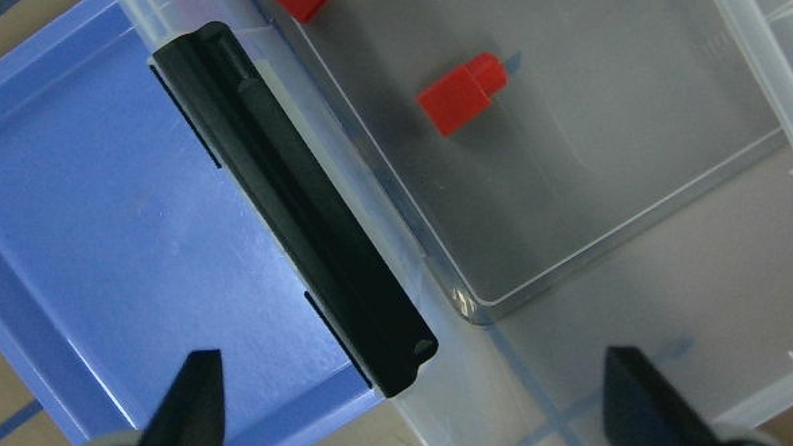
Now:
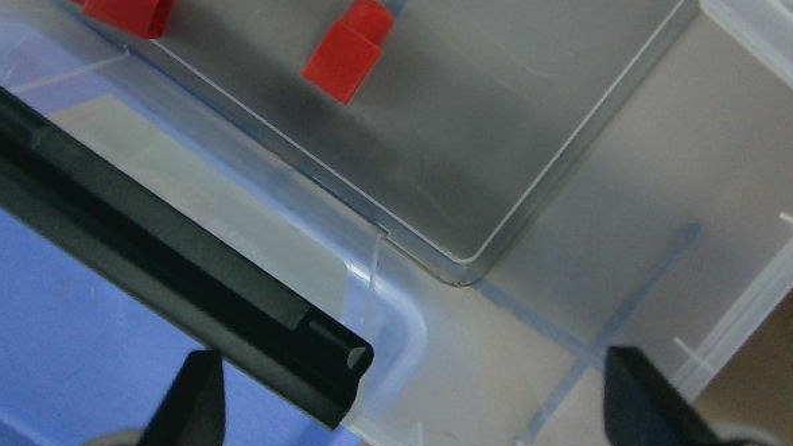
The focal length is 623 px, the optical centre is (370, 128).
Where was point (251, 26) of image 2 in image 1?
[382, 41]
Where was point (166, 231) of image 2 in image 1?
[316, 192]
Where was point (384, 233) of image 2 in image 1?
[426, 255]
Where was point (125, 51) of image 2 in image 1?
[270, 24]
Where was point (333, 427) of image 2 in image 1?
[391, 395]
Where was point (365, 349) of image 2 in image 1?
[432, 343]
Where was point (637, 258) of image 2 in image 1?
hidden
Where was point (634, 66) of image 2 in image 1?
[685, 190]
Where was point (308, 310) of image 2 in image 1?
[400, 295]
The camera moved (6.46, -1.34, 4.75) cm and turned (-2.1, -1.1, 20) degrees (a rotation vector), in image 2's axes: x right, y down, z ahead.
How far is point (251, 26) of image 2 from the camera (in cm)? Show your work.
Match in image 1: (382, 41)
Lens distortion: small
Without the rotation = (382, 41) rotated by (2.1, 1.1, -20) degrees = (359, 17)
Disparity in x = 359 - 251 = 108 px
Pixels from centre = 359 - 370 = -11 px
Depth = (focal length * move right - pixels from centre * move ahead) / disparity = (623 * 6.46 - (-11) * 4.75) / 108 = (4024.58 - (-52.25)) / 108 = 4076.83 / 108 = 37.7 cm
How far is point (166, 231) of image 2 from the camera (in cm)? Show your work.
Match in image 1: (316, 192)
Lens distortion: small
Without the rotation = (316, 192) rotated by (2.1, 1.1, -20) degrees = (349, 182)
Disparity in x = 349 - 166 = 183 px
Pixels from centre = 349 - 370 = -21 px
Depth = (focal length * move right - pixels from centre * move ahead) / disparity = (623 * 6.46 - (-21) * 4.75) / 183 = (4024.58 - (-99.75)) / 183 = 4124.33 / 183 = 22.5 cm
